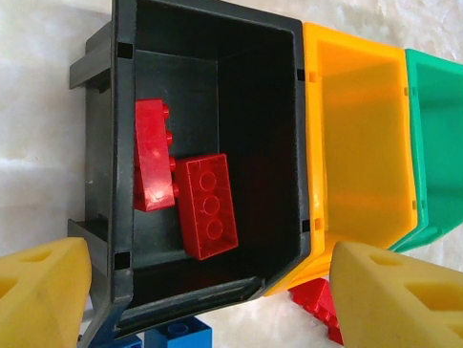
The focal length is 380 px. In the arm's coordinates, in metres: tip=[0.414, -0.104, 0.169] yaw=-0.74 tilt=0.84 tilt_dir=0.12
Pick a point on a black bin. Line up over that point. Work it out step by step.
Black bin: pixel (114, 80)
Going straight down, the gripper lands at: (100, 224)
Error right in the image ≈ 0.001 m
Error up in the image ≈ 0.061 m
Image right, in the arm's axes = (cos(yaw), sin(yaw)) = (cos(-0.74), sin(-0.74)) = (0.738, -0.674)
Image up, in the arm's axes = (-sin(yaw), cos(yaw)) = (0.674, 0.738)
Move = error right × image right + error up × image up = 0.001 × (0.738, -0.674) + 0.061 × (0.674, 0.738) = (0.042, 0.044) m
Goal = tip + move = (0.414, -0.104) + (0.042, 0.044) = (0.456, -0.060) m
Distance to move = √(0.042² + 0.044²) = 0.061 m
Lined up already (within 0.02 m)? 0.061 ≥ 0.02, so no
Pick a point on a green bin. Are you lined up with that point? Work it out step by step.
Green bin: pixel (443, 138)
Going straight down, the gripper lands at: (100, 224)
Error right in the image ≈ 0.354 m
Error up in the image ≈ 0.059 m
Image right, in the arm's axes = (cos(yaw), sin(yaw)) = (cos(-0.74), sin(-0.74)) = (0.738, -0.674)
Image up, in the arm's axes = (-sin(yaw), cos(yaw)) = (0.674, 0.738)
Move = error right × image right + error up × image up = 0.354 × (0.738, -0.674) + 0.059 × (0.674, 0.738) = (0.301, -0.195) m
Goal = tip + move = (0.414, -0.104) + (0.301, -0.195) = (0.715, -0.299) m
Distance to move = √(0.301² + (-0.195)²) = 0.359 m
Lined up (within 0.02 m)? 0.359 ≥ 0.02, so no
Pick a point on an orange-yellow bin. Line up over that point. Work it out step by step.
Orange-yellow bin: pixel (357, 138)
Going straight down, the gripper lands at: (100, 224)
Error right in the image ≈ 0.235 m
Error up in the image ≈ 0.053 m
Image right, in the arm's axes = (cos(yaw), sin(yaw)) = (cos(-0.74), sin(-0.74)) = (0.738, -0.674)
Image up, in the arm's axes = (-sin(yaw), cos(yaw)) = (0.674, 0.738)
Move = error right × image right + error up × image up = 0.235 × (0.738, -0.674) + 0.053 × (0.674, 0.738) = (0.209, -0.119) m
Goal = tip + move = (0.414, -0.104) + (0.209, -0.119) = (0.623, -0.223) m
Distance to move = √(0.209² + (-0.119)²) = 0.241 m
Lined up already (within 0.02 m)? 0.241 ≥ 0.02, so no
